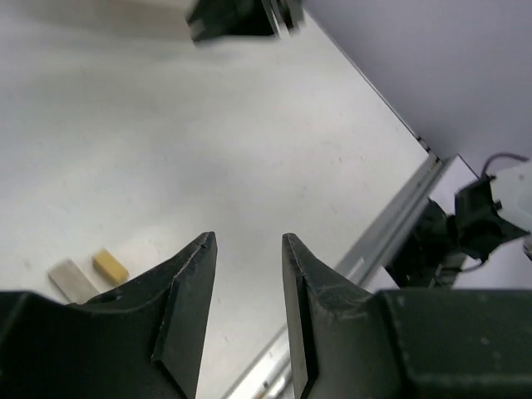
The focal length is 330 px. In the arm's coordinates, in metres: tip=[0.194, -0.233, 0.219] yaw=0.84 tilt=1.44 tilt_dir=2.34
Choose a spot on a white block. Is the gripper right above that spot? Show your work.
White block: at (73, 278)
Where the gripper would land: (154, 318)
Offset right in the image ~ -0.076 m
Offset up in the image ~ 0.023 m
Image right, in the arm's axes = (cos(yaw), sin(yaw)) = (cos(0.84), sin(0.84)) = (0.667, 0.745)
Image up, in the arm's axes = (-sin(yaw), cos(yaw)) = (-0.745, 0.667)
Move = offset right * image right + offset up * image up = -0.076 * (0.667, 0.745) + 0.023 * (-0.745, 0.667) = (-0.068, -0.041) m
New position = tip + move = (0.194, -0.233) + (-0.068, -0.041) = (0.126, -0.274) m
Distance to move = sqrt((-0.068)**2 + (-0.041)**2) = 0.079 m
Lined up (within 0.02 m)? 0.079 >= 0.02, so no
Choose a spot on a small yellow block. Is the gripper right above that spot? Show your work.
Small yellow block: at (110, 265)
Where the gripper would land: (154, 318)
Offset right in the image ~ -0.049 m
Offset up in the image ~ 0.037 m
Image right, in the arm's axes = (cos(yaw), sin(yaw)) = (cos(0.84), sin(0.84)) = (0.667, 0.745)
Image up, in the arm's axes = (-sin(yaw), cos(yaw)) = (-0.745, 0.667)
Move = offset right * image right + offset up * image up = -0.049 * (0.667, 0.745) + 0.037 * (-0.745, 0.667) = (-0.060, -0.012) m
New position = tip + move = (0.194, -0.233) + (-0.060, -0.012) = (0.134, -0.245) m
Distance to move = sqrt((-0.060)**2 + (-0.012)**2) = 0.061 m
Lined up (within 0.02 m)? 0.061 >= 0.02, so no
